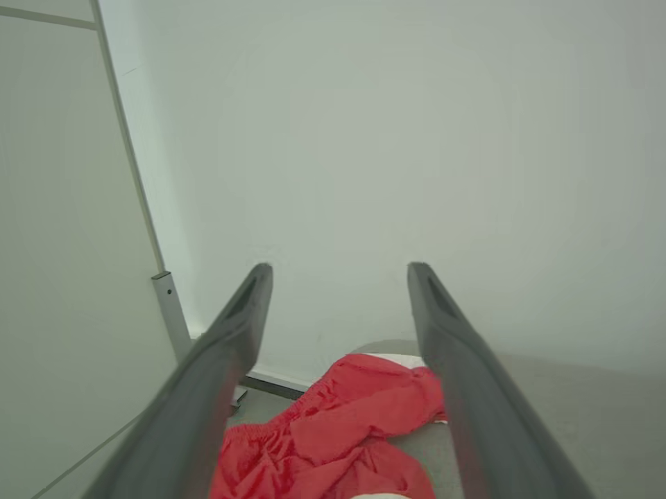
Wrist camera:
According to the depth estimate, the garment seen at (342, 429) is 31.9 cm from the camera.
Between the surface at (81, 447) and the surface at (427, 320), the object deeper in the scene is the surface at (81, 447).
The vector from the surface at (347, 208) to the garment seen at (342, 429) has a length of 42.4 cm.
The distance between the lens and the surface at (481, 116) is 52.6 cm.
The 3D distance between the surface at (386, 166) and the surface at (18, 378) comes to 76.3 cm.
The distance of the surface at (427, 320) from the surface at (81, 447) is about 89.8 cm.
